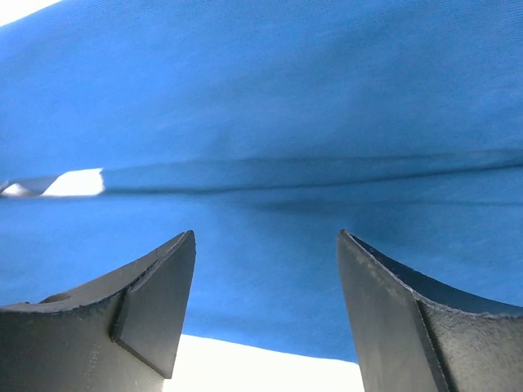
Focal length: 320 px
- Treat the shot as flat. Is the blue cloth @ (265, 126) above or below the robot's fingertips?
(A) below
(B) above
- (B)
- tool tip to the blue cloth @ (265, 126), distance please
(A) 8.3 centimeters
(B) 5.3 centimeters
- (B)
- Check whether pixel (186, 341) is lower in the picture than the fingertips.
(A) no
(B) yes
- (B)
